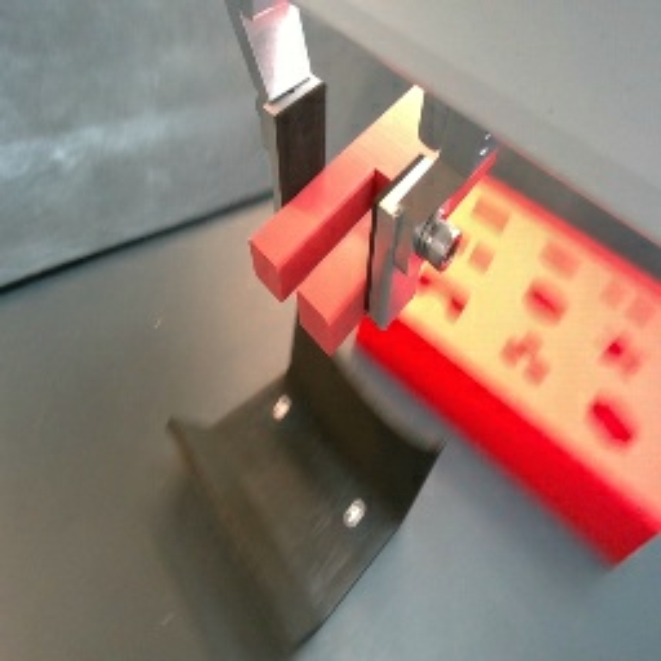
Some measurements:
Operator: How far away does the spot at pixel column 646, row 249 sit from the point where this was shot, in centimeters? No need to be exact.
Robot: 47
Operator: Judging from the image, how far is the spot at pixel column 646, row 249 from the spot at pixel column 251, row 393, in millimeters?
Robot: 482
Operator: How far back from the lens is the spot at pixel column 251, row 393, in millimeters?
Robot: 306
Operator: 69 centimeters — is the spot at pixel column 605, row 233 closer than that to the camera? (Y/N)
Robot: Y
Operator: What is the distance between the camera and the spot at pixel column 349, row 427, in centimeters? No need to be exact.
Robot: 28
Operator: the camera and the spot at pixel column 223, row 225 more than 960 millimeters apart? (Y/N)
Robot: N
